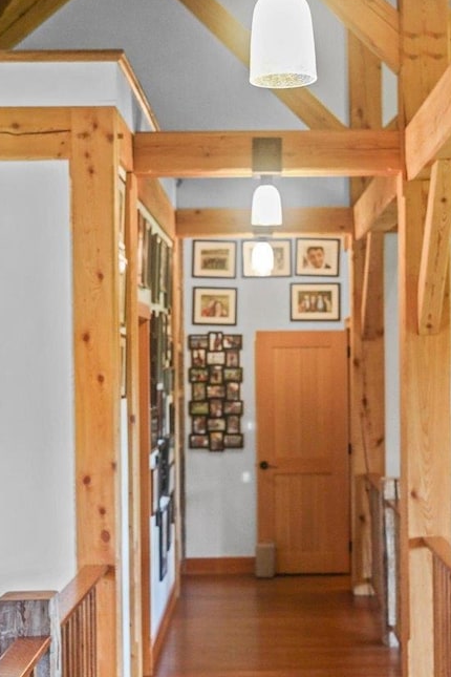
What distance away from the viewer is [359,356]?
7580 mm

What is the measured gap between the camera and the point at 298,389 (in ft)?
29.0

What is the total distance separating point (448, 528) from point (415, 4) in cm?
251

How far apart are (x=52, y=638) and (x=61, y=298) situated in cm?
167

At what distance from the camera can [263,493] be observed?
884 cm

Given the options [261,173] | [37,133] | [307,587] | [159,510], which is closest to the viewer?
[37,133]

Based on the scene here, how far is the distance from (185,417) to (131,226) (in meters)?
4.02

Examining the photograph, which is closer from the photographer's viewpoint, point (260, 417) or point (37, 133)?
point (37, 133)

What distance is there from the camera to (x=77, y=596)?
142 inches

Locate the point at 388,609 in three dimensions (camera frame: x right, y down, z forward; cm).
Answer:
(98, 162, 618)

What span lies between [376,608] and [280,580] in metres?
1.29

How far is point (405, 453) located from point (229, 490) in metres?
4.14

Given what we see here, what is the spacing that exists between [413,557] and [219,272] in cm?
444

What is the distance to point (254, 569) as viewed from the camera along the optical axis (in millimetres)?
8804

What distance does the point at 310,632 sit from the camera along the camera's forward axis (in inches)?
264

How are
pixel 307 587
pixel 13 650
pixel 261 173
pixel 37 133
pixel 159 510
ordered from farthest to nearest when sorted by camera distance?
pixel 307 587, pixel 159 510, pixel 261 173, pixel 37 133, pixel 13 650

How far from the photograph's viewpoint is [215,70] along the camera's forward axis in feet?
27.0

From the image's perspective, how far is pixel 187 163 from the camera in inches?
201

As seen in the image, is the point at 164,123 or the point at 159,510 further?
the point at 164,123

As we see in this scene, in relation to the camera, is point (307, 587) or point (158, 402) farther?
point (307, 587)

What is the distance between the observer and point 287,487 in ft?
29.1

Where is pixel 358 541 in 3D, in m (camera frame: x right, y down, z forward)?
(1.00, 1.53, 7.81)

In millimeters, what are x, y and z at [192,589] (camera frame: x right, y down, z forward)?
(-260, 1975, 8172)
